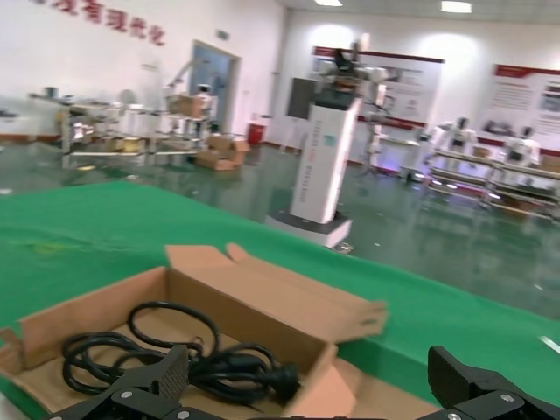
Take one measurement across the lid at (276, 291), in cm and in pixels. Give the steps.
Real size ≈ 31.1 cm
Opposite edges: (167, 248), (380, 332)
Apparent size = sqrt((380 - 167)^2 + (332 - 248)^2) = 229 px
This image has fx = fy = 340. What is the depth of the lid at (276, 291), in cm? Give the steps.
Distance = focal length * real size / apparent size = 340 * 31.1 / 229 = 46.2 cm
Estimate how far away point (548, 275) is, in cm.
311.0
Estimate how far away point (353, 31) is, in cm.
620.8
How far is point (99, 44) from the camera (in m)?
4.368
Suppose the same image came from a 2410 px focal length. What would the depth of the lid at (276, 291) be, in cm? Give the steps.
Distance = focal length * real size / apparent size = 2410 * 31.1 / 229 = 327.3 cm
